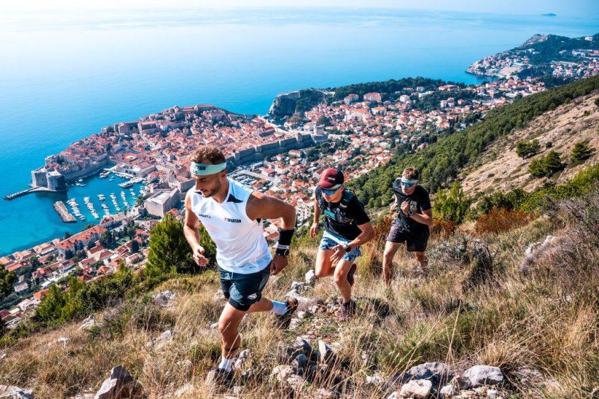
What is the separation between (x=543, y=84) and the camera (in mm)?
71251

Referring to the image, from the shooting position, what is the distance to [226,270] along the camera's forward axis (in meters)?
2.14

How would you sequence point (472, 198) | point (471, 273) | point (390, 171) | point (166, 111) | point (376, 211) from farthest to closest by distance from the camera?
point (166, 111), point (390, 171), point (376, 211), point (472, 198), point (471, 273)

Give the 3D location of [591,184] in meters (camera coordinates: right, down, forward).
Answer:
(4.94, -0.25, 5.99)

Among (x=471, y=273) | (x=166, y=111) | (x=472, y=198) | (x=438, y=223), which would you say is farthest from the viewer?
(x=166, y=111)

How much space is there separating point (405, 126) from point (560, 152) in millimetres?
44475

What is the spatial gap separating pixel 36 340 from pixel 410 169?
5009mm

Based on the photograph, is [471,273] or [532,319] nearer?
[532,319]

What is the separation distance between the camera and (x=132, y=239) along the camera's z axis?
3183 cm

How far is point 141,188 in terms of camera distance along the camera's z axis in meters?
44.9

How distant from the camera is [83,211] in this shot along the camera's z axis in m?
38.9

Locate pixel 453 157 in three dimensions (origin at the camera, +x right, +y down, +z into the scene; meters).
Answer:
(12.56, -3.40, 28.77)

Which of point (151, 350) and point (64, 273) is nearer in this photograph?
point (151, 350)

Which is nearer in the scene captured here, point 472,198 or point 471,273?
point 471,273

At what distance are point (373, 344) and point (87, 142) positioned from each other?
61.3 meters

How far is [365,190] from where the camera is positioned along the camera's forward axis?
2969 centimetres

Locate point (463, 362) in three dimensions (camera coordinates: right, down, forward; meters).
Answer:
(0.80, 0.80, 1.73)

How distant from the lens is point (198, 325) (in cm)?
265

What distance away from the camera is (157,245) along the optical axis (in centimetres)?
981

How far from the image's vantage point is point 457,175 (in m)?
25.6

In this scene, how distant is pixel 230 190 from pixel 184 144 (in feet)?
198

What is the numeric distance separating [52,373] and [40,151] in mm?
64089

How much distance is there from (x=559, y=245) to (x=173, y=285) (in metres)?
5.18
